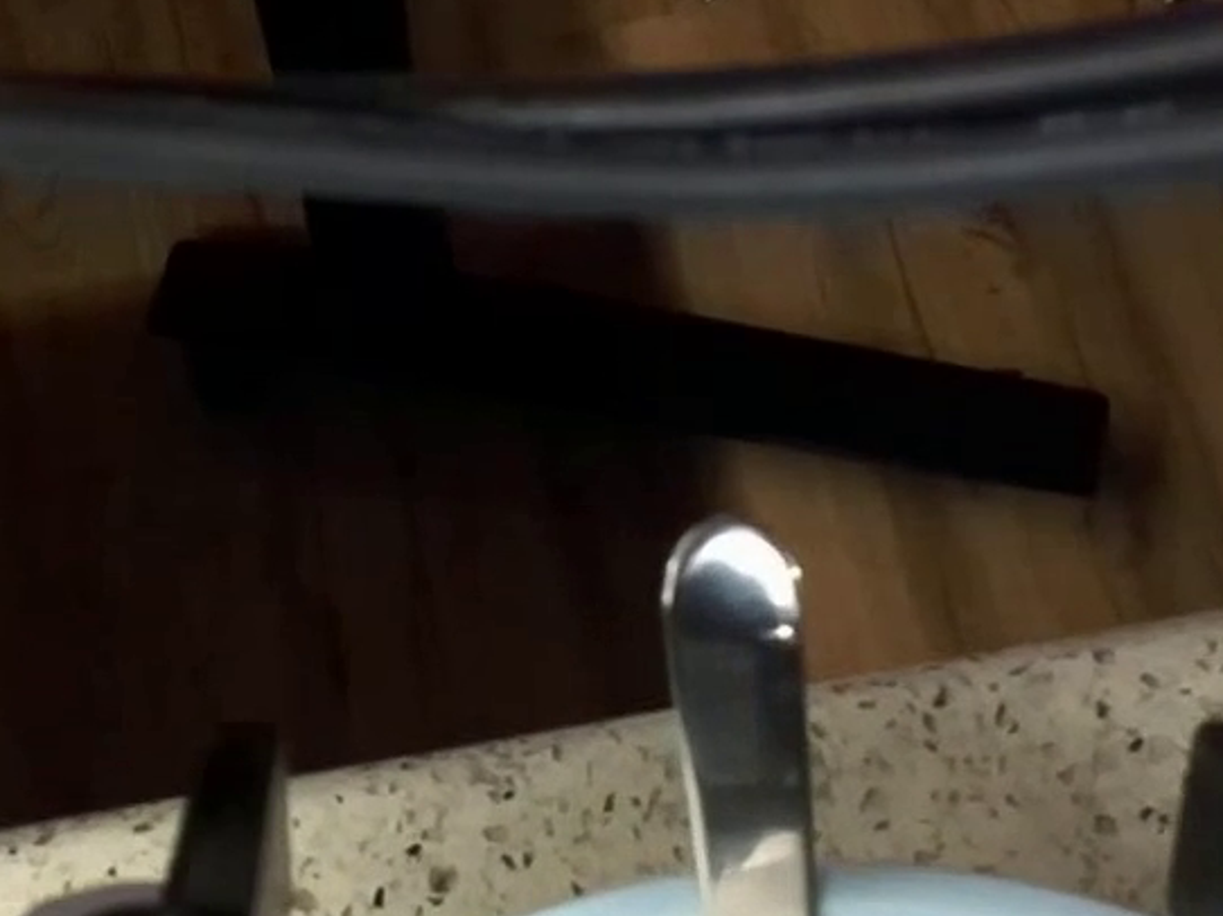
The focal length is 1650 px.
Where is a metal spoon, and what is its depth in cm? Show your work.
Location: (754, 813)
Edges: (692, 830), (814, 822)
Size in pixels = √((814 − 692)² + (830 − 822)²) = 122 px
Real size ≈ 1.2 cm
Depth = focal length × real size ÷ size in pixels = 1650 × 1.2 ÷ 122 = 16.2 cm
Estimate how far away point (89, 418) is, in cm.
122.3
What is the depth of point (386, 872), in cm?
25.6
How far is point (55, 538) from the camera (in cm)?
118.9
